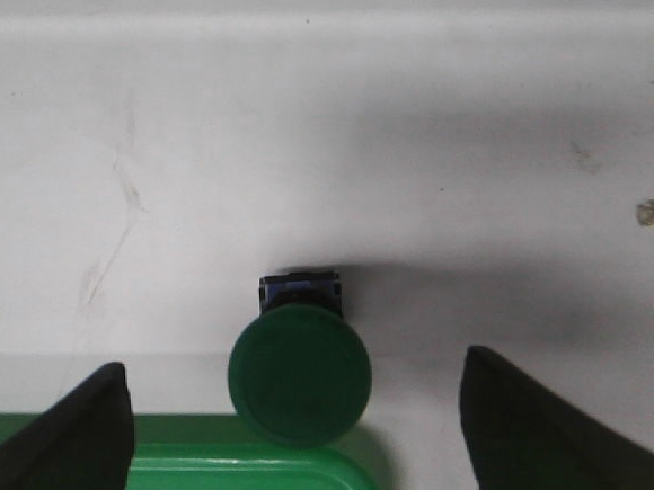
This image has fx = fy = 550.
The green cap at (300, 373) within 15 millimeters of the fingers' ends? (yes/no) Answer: no
